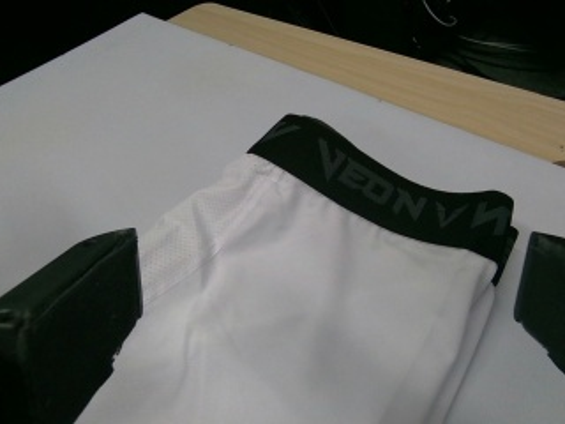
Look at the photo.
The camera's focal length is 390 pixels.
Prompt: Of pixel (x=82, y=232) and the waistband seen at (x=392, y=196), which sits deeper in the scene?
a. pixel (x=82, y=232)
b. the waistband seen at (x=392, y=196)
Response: a

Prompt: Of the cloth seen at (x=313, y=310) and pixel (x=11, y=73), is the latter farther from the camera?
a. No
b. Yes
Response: b

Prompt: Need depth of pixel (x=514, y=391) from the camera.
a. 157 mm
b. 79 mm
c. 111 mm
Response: a

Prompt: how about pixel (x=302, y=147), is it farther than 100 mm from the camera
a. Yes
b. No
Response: a

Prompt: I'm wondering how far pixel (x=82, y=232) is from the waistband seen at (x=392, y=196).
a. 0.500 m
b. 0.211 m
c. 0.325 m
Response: b

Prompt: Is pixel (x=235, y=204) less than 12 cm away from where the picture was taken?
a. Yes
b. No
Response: b

